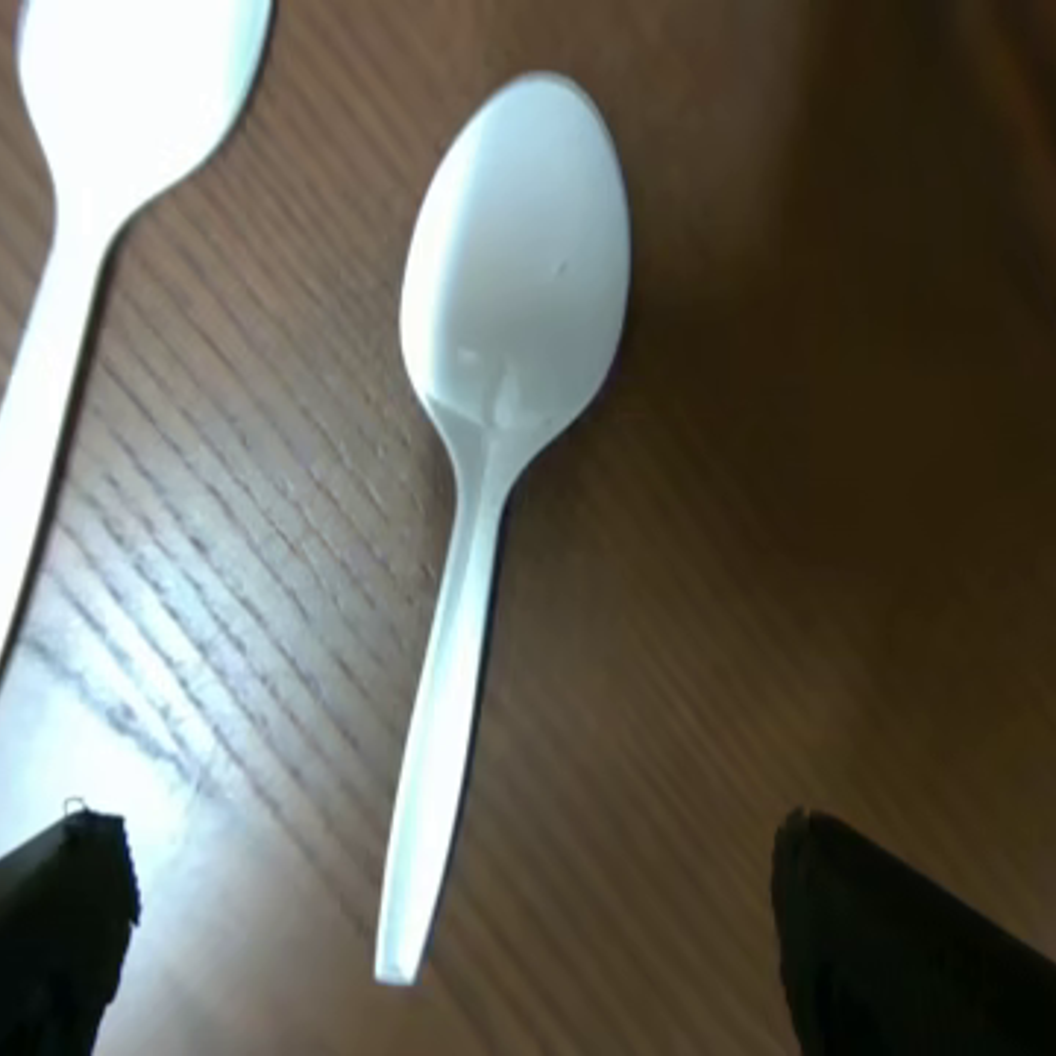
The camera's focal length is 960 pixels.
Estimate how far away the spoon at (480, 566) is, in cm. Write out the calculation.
True size: about 15.3 cm
Opposite edges: (439, 895), (542, 74)
Apparent size = sqrt((542 - 439)^2 + (895 - 74)^2) = 827 px
Distance from the camera = focal length * true size / apparent size = 960 * 15.3 / 827 = 17.8 cm
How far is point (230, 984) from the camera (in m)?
0.196
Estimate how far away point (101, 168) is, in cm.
16.1
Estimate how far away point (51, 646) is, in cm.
18.0
